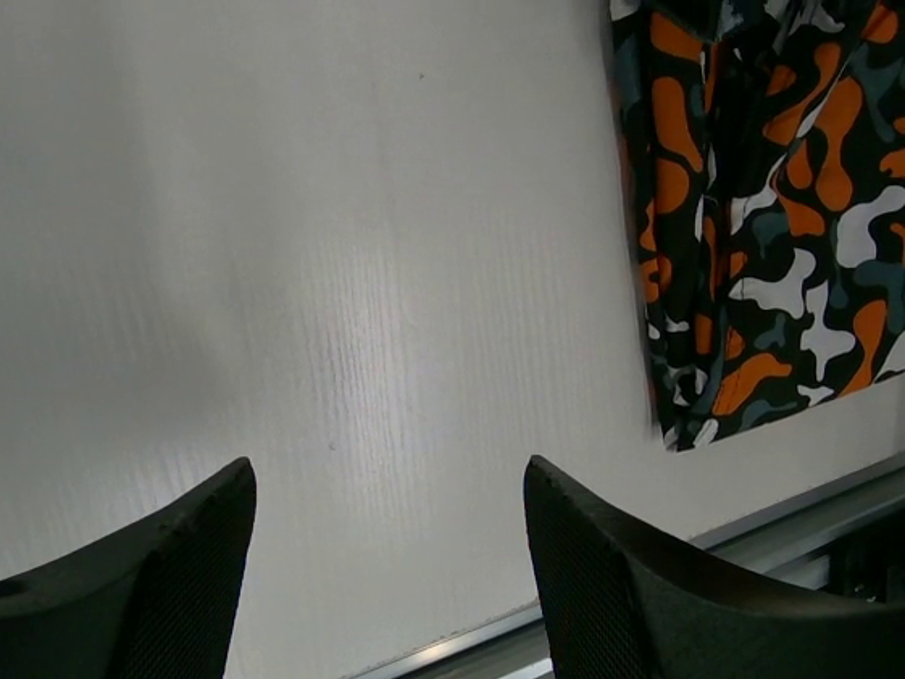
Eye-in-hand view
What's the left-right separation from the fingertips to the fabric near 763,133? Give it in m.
Right 0.173 m.
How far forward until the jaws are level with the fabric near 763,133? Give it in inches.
6.7 in.
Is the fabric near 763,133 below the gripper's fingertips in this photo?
No.
